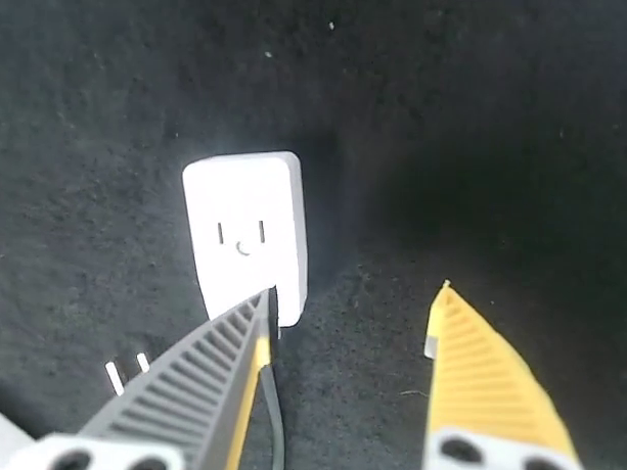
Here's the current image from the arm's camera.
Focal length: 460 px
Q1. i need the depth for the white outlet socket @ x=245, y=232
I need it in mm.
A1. It's about 132 millimetres away.

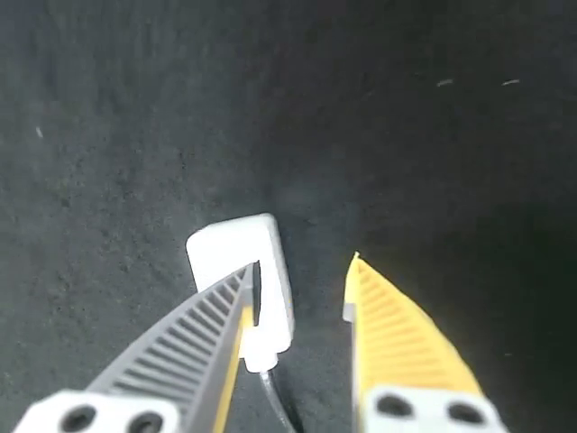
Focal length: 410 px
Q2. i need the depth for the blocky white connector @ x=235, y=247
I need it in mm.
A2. It's about 145 millimetres away.

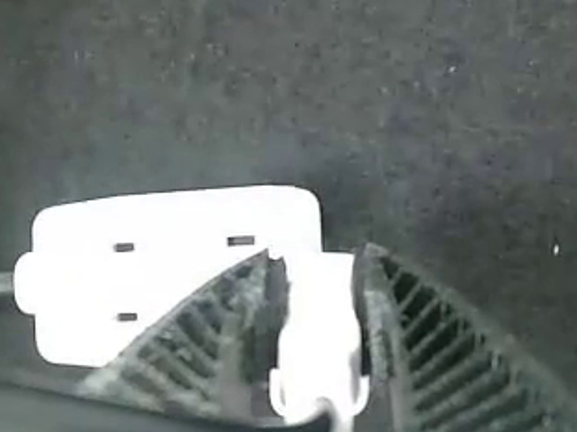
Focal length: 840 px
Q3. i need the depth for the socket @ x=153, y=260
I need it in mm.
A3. It's about 153 millimetres away.

